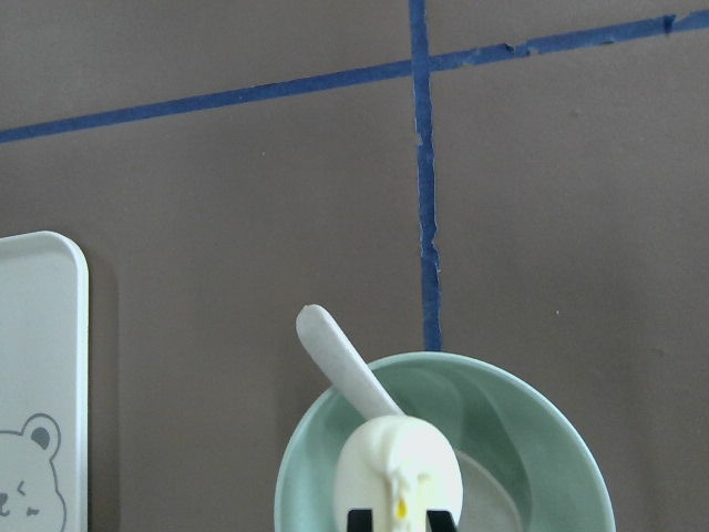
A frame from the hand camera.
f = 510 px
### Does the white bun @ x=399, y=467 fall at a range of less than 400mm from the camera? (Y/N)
Y

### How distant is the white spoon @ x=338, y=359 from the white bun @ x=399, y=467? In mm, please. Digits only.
60

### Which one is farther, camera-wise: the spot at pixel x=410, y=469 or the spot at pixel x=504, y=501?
spot at pixel x=504, y=501

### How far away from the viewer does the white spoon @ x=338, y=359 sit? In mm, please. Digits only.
225

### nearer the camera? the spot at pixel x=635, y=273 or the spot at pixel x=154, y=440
spot at pixel x=635, y=273

